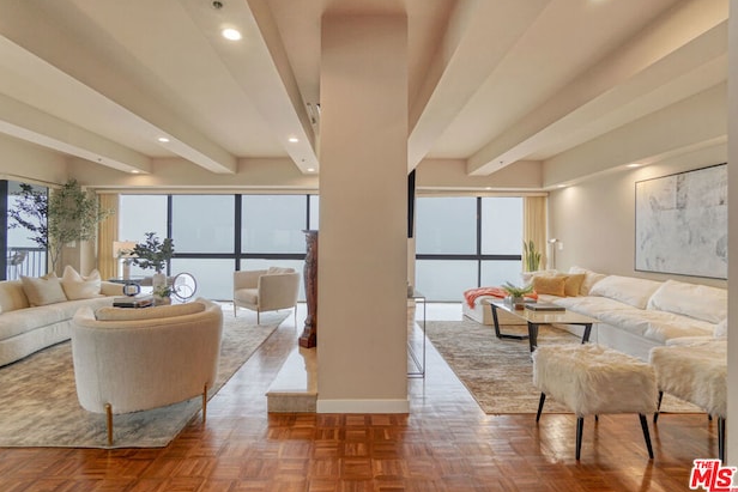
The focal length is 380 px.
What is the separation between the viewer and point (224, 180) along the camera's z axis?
23.8 ft

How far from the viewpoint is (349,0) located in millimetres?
2665

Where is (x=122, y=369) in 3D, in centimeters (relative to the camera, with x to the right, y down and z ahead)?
(-151, 76, 233)

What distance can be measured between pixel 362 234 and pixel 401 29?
1.57 m

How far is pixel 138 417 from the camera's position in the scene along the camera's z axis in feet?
8.88

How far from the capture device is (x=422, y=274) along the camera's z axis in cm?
821

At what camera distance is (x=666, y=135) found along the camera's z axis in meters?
4.46

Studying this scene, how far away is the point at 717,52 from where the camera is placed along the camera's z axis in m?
2.58

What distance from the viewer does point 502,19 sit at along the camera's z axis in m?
2.29

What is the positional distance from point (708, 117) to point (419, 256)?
5.01 metres

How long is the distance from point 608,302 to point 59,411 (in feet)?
19.6

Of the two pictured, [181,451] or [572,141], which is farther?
[572,141]

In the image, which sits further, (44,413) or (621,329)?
(621,329)

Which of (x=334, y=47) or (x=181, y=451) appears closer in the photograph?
(x=181, y=451)

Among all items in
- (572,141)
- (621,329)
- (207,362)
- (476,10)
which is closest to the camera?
(476,10)

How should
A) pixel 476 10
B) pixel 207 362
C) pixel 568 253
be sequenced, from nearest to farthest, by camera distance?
pixel 476 10
pixel 207 362
pixel 568 253

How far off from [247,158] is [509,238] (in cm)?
563

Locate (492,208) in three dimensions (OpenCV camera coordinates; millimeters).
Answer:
(2663, -799, 8236)

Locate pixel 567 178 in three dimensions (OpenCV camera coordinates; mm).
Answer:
(3380, -1145, 6549)

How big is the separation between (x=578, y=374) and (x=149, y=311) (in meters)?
2.72

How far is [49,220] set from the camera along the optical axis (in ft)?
21.2

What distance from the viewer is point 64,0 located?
2.50 metres

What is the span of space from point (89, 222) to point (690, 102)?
899 centimetres
